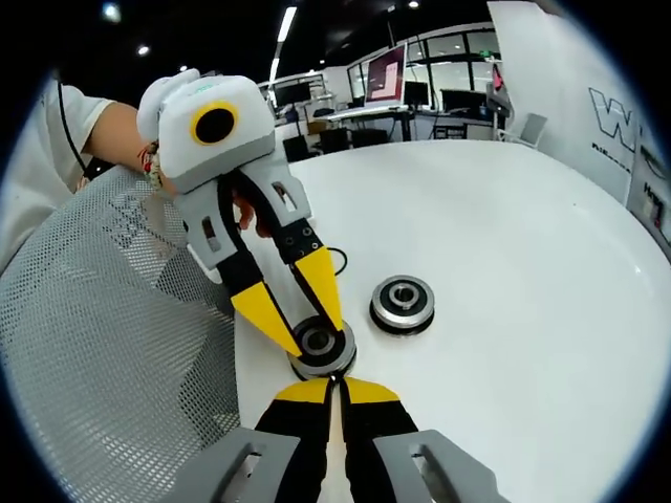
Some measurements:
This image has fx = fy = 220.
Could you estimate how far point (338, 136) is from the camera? roughly 2987 millimetres
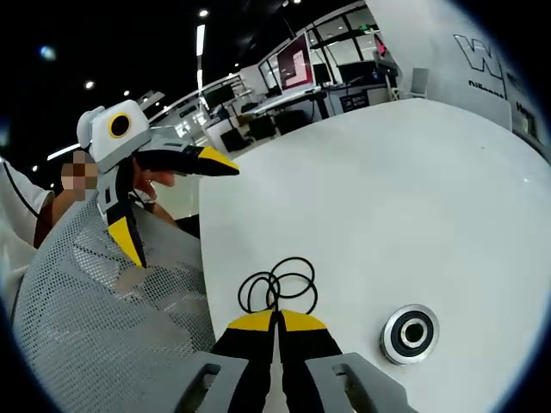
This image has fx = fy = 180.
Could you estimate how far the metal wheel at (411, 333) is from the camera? roughly 73 millimetres
